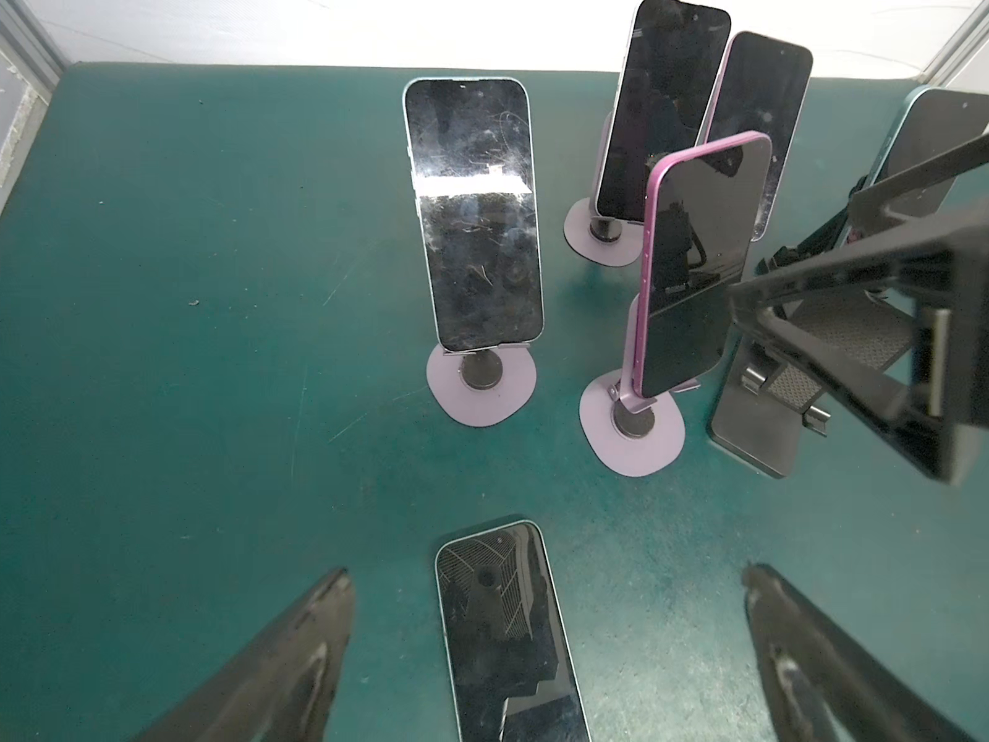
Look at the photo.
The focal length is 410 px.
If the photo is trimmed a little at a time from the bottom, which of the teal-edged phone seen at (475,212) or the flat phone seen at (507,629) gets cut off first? The flat phone.
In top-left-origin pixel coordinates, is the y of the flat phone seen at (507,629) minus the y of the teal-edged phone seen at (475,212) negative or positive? Positive.
